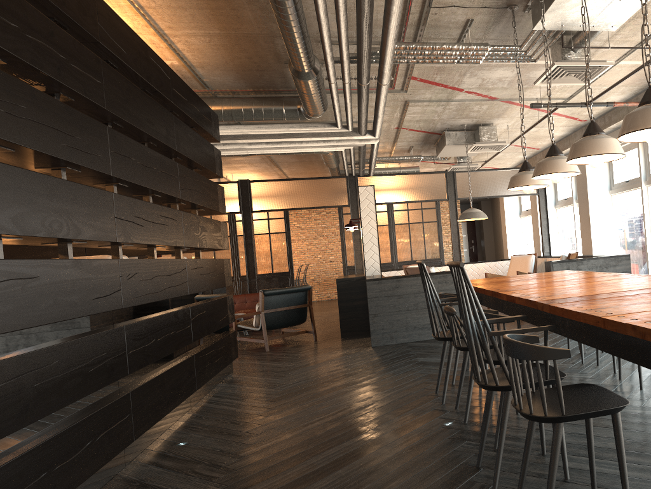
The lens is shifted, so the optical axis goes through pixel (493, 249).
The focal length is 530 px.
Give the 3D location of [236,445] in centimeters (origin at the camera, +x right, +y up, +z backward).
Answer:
(-158, -120, -326)

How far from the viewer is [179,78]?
4.47 metres

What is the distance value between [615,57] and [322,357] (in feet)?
15.6

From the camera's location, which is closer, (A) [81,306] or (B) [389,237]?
(A) [81,306]

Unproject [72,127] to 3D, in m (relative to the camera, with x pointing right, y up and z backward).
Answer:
(-2.13, 0.62, -2.68)

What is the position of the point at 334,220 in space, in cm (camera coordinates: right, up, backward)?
(-448, 82, -1493)

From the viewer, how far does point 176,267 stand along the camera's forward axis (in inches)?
158

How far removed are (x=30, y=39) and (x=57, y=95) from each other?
44 cm

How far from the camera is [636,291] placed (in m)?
2.75

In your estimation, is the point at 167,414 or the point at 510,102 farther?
the point at 510,102

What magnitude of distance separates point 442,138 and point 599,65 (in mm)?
4377

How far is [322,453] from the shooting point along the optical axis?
118 inches

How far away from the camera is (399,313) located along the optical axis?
6.49 meters

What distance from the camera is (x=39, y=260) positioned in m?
2.31

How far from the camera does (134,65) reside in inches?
139

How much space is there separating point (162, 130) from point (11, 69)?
160 centimetres

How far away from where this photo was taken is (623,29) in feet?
17.0

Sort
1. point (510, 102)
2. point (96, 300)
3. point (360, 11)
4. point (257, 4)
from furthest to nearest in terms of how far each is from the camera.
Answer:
point (510, 102)
point (257, 4)
point (360, 11)
point (96, 300)

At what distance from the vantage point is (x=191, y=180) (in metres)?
4.56

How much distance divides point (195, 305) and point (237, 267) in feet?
23.1

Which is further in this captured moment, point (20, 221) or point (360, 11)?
point (360, 11)

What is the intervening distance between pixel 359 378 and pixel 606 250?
5.90 metres

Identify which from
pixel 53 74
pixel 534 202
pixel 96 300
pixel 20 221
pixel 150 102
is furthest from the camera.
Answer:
pixel 534 202
